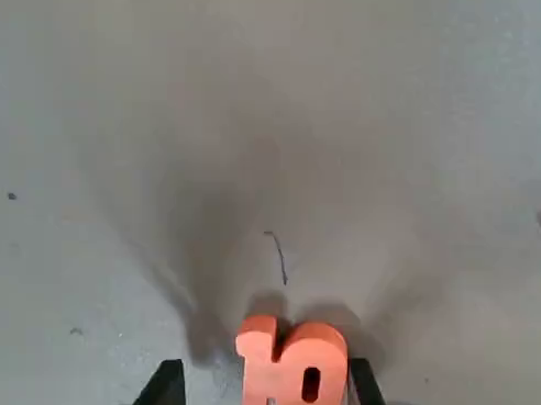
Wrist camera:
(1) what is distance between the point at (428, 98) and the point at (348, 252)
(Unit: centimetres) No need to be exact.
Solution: 6 centimetres
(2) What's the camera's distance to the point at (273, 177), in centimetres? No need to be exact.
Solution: 15 centimetres
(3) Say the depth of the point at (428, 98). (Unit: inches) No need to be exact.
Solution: 5 inches
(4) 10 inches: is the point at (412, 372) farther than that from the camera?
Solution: nope
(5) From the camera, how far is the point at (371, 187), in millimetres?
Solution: 142 millimetres
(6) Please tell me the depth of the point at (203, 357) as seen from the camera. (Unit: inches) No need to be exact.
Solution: 6 inches
